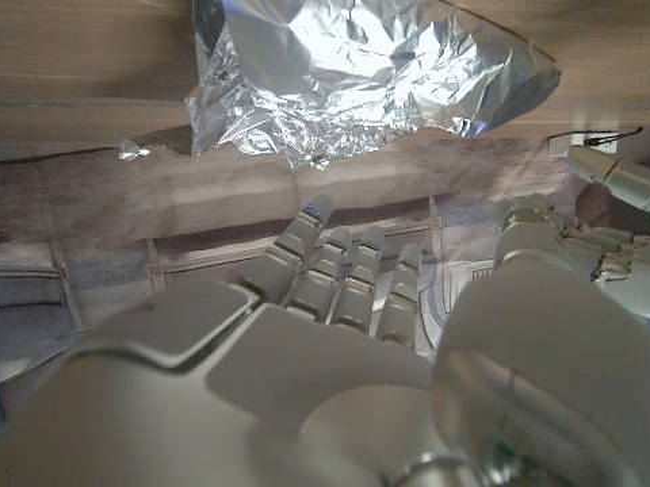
sensor-to-pixel (111, 233) distance: 26.5 in
sensor-to-pixel (260, 190) distance: 26.4 in
sensor-to-pixel (406, 198) distance: 26.9 in
